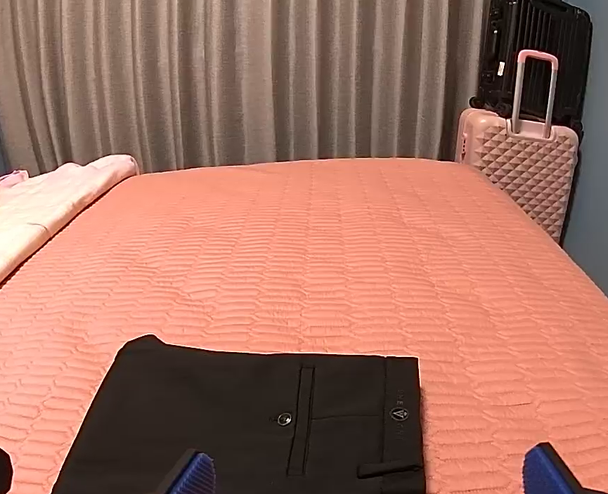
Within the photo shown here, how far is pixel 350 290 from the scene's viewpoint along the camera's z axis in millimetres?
613

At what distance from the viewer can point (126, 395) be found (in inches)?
15.69

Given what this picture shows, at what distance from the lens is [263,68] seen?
155.2cm

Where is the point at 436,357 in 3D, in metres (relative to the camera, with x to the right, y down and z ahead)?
(0.153, 0.125, 0.470)

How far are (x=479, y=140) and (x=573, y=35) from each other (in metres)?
0.550

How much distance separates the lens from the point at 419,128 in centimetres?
165.7

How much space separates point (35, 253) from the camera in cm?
83.3

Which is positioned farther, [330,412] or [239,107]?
[239,107]

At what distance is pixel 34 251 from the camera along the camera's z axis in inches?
32.99

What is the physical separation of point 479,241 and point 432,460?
1.680 feet

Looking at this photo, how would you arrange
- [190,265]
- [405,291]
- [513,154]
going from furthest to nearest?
[513,154] > [190,265] > [405,291]

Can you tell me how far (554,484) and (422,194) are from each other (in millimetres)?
958

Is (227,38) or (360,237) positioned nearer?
(360,237)

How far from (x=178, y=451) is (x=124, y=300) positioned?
1.146ft

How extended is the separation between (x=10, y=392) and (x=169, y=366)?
0.247m

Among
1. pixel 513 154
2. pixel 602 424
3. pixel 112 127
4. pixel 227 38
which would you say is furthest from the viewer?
pixel 112 127

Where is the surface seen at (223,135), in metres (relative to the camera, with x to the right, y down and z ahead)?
(-0.322, -0.446, 1.666)

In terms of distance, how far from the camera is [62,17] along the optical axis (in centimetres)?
147.4

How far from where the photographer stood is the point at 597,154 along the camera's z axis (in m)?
1.218

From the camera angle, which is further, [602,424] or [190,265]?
[190,265]

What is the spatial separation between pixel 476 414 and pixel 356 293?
26.3 cm

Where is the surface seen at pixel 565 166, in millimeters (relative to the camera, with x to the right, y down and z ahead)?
(905, -328, 1322)

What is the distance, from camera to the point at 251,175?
3.917 feet
